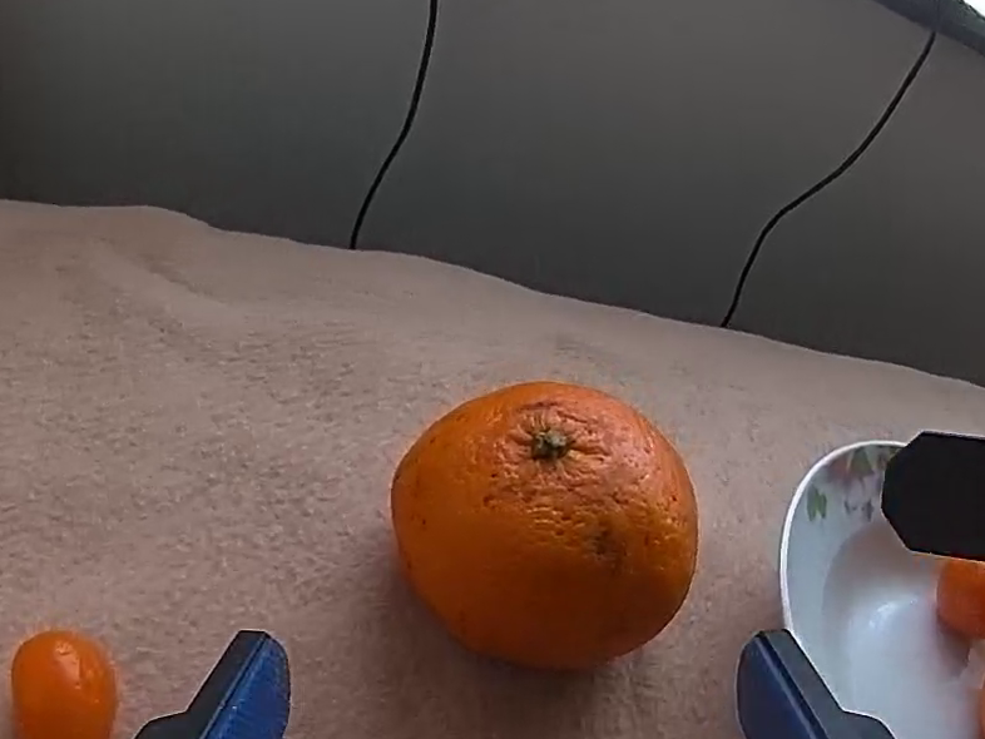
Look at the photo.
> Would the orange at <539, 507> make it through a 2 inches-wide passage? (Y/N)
N
